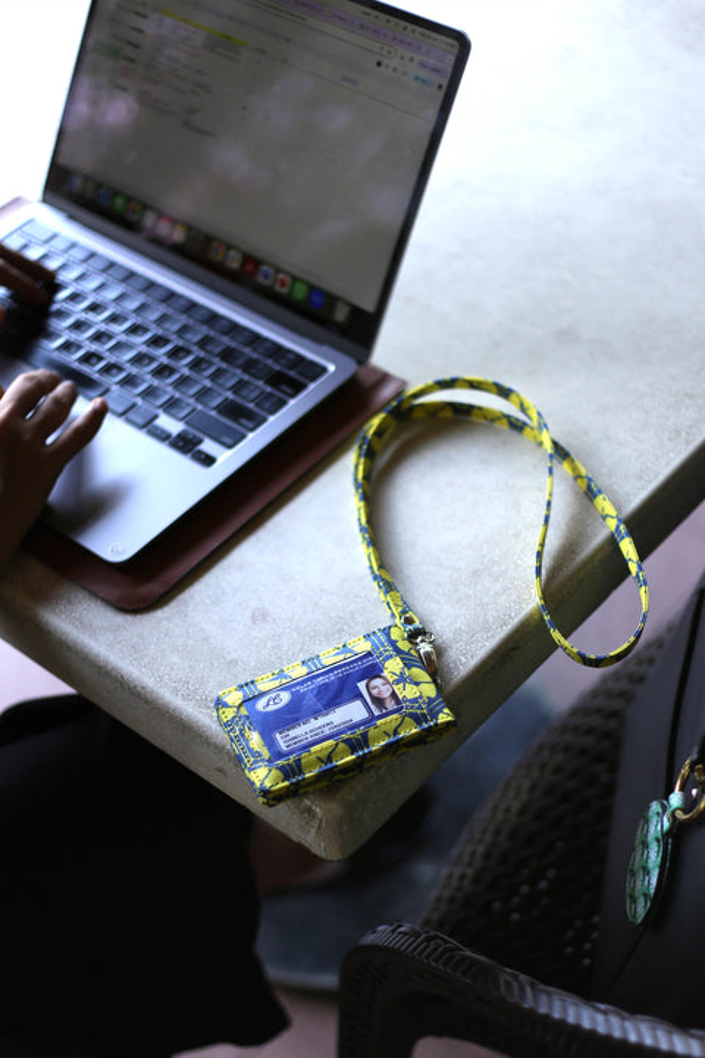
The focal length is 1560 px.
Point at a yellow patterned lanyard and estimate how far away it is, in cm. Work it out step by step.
Location: (529, 431)
Edge pixels: (385, 407), (638, 639)
Span in pixels = sqrt((638 - 385)^2 + (639 - 407)^2) = 343 px
Actual span ≈ 18.5 cm
Depth = focal length * actual span / span in pixels = 1560 * 18.5 / 343 = 84.1 cm
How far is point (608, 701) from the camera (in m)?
0.923
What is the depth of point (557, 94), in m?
1.061
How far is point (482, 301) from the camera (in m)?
0.937
